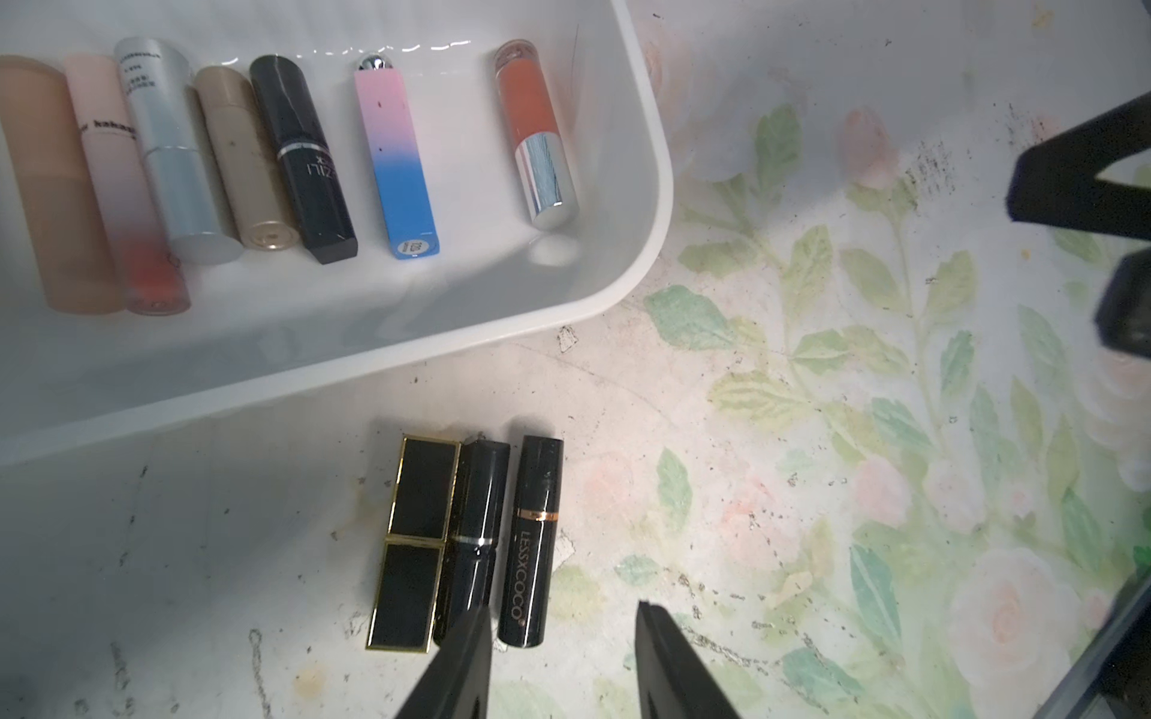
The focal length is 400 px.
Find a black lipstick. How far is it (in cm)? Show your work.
Pixel: (481, 475)
Edges: (448, 539), (497, 546)
Size in pixels = √((497 − 448)² + (546 − 539)²) = 49 px
Actual size ≈ 1.9 cm
Distance = focal length × actual size / size in pixels = 400 × 1.9 / 49 = 15.5 cm
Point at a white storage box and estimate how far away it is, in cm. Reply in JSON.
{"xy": [285, 325], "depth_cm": 17.0}
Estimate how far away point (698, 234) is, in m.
0.21
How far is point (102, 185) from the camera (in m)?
0.14
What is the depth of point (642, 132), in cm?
14.7
